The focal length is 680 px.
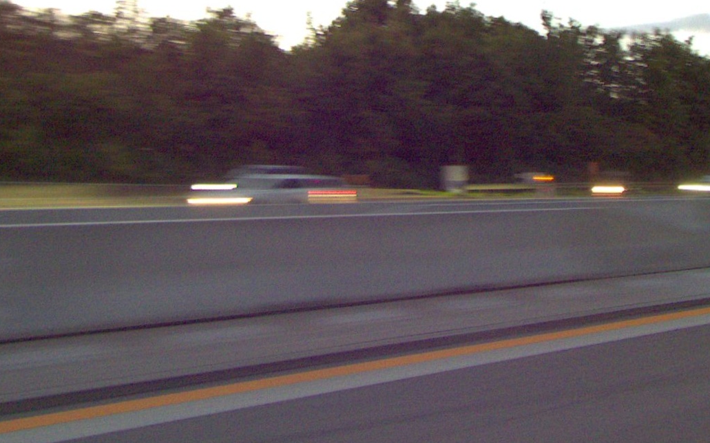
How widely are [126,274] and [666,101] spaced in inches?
2355

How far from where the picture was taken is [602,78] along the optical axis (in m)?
58.0

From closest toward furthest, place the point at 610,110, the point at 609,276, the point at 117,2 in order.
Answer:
the point at 609,276, the point at 117,2, the point at 610,110

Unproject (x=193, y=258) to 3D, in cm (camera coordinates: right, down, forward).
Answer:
(-140, 30, 587)

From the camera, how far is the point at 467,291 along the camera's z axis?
24.3 feet

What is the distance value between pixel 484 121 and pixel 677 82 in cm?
2510

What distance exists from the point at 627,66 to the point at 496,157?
18873mm

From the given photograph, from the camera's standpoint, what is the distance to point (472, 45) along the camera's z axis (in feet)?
147

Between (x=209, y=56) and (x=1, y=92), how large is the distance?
11.0 meters

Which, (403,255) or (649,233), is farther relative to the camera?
(649,233)

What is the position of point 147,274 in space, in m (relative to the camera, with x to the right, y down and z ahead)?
(-1.74, 0.42, 5.67)

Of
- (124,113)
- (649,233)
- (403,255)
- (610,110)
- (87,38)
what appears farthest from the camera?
(610,110)

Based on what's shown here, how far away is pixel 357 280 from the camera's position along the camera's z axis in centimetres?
667

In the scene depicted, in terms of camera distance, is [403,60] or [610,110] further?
[610,110]

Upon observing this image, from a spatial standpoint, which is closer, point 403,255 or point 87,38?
point 403,255

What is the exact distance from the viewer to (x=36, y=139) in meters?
31.9

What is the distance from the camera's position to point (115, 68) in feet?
138

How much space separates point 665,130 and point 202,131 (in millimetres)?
38467

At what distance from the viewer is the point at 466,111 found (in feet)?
145

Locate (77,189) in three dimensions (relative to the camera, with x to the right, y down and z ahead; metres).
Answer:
(-12.23, -1.37, 29.55)

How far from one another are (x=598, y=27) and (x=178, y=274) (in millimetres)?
60572

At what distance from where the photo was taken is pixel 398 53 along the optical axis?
43273 millimetres

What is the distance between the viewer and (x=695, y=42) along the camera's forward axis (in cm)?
6798
